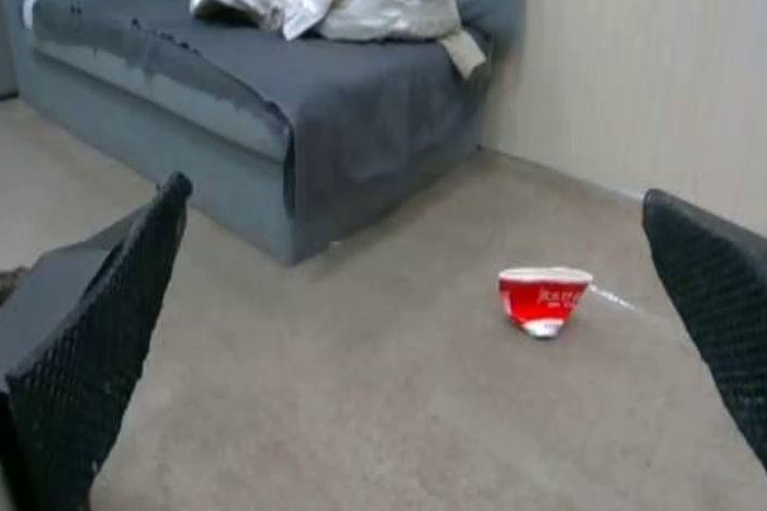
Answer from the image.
How long is the red cup at [542, 298] at its longest point? approximately 129 mm
Estimate the camera's range to the red cup at [542, 298]. approximately 910 mm
